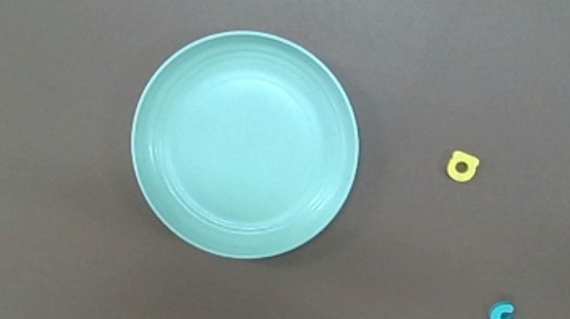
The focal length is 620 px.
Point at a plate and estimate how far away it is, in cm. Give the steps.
Pixel: (245, 128)
Opposite edges: (131, 144), (358, 144)
Apparent size = 358 − 131 = 227 px
Actual size ≈ 19.7 cm
Depth = focal length × actual size ÷ apparent size = 620 × 19.7 ÷ 227 = 53.8 cm
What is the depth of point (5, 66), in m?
0.557
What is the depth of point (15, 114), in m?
0.566
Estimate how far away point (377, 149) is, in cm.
55.2
